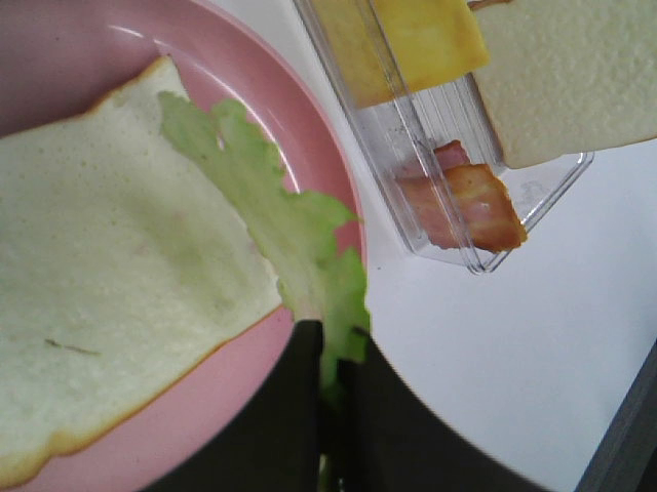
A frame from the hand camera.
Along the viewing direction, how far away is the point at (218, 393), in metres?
Maybe 0.221 m.
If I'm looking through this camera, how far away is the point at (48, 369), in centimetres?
Roughly 16.6 cm.
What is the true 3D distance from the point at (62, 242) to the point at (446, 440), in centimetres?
Estimated: 14.3 cm.
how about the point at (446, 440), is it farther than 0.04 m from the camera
Yep.
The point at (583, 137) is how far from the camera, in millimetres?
293 mm or so.
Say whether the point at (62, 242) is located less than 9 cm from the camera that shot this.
Nope.
